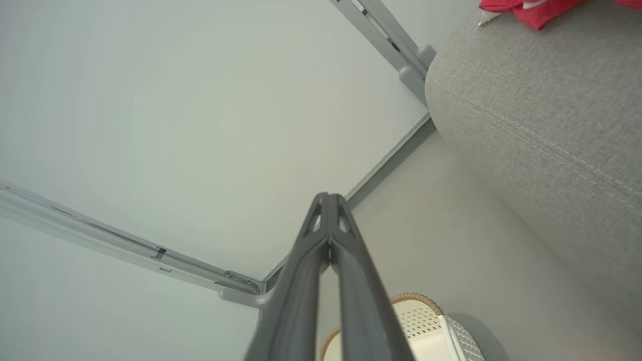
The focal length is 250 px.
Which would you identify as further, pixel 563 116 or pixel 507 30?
pixel 507 30

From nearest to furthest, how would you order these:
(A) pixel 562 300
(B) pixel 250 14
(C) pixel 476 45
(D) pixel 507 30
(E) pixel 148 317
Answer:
(D) pixel 507 30, (C) pixel 476 45, (A) pixel 562 300, (B) pixel 250 14, (E) pixel 148 317

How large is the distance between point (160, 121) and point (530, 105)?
0.77 meters

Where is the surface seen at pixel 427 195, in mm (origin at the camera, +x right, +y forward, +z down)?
(292, 677, 41)

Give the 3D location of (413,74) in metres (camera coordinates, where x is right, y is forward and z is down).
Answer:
(0.248, 0.655, -0.284)

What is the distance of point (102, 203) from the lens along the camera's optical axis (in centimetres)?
76.4

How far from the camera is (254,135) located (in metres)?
0.71

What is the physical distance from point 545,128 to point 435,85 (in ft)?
0.64

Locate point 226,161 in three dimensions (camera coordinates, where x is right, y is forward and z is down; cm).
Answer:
(-28.6, 74.4, -5.6)

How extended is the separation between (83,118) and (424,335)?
0.96m

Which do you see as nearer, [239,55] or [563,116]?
[563,116]

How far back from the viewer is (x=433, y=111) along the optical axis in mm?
385

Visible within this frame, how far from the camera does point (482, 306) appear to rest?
44.8 cm

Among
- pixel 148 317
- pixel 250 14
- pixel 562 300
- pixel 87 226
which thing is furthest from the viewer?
pixel 87 226

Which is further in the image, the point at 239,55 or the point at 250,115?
the point at 250,115

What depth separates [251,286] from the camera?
1021 millimetres

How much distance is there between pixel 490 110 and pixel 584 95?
3.29 inches

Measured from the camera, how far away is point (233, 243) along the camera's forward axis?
3.007 feet

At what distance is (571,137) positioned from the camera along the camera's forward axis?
0.569ft

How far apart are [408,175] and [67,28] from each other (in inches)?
37.43

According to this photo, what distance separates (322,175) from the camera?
2.645ft

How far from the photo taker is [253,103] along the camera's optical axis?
0.66m

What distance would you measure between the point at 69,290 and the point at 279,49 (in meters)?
0.81
